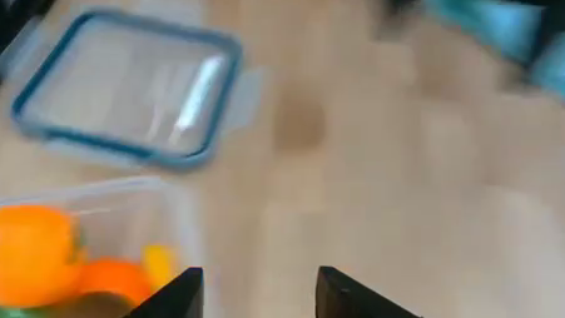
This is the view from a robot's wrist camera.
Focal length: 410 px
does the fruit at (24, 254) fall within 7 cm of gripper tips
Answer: No.
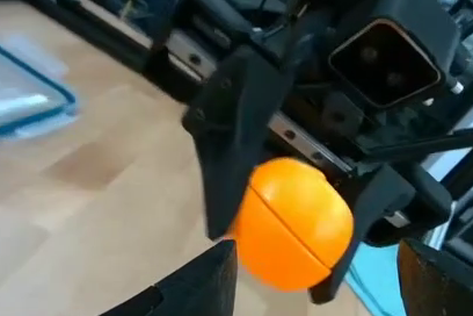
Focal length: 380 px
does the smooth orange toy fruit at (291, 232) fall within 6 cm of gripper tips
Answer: Yes.
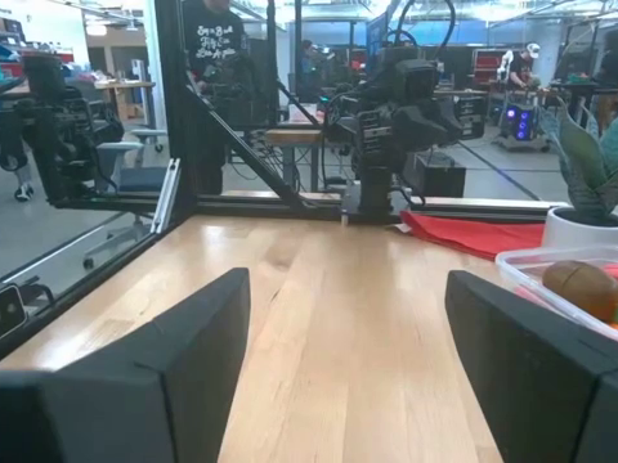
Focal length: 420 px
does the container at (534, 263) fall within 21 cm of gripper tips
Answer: No.
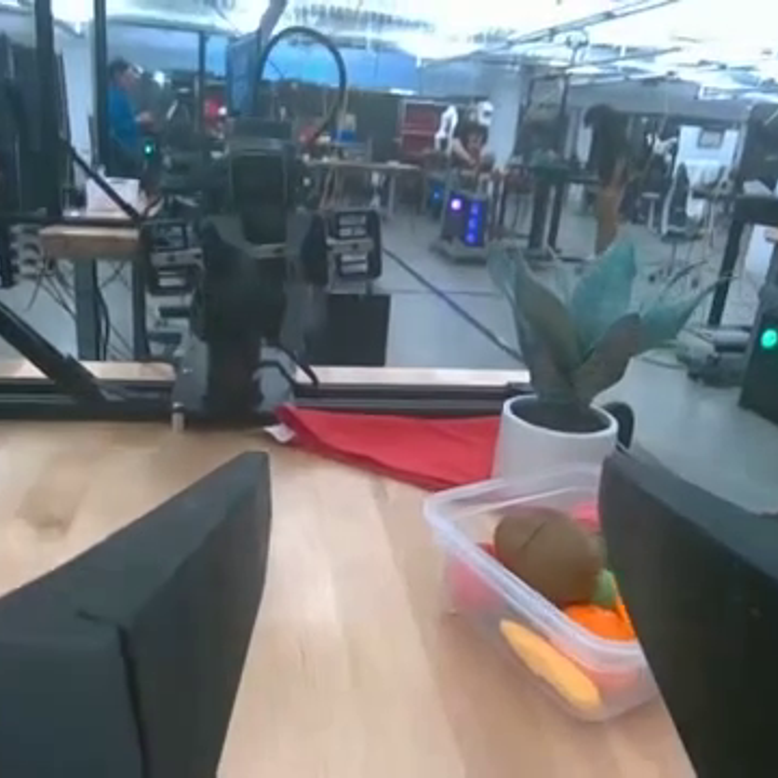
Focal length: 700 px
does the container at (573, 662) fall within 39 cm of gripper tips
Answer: Yes.
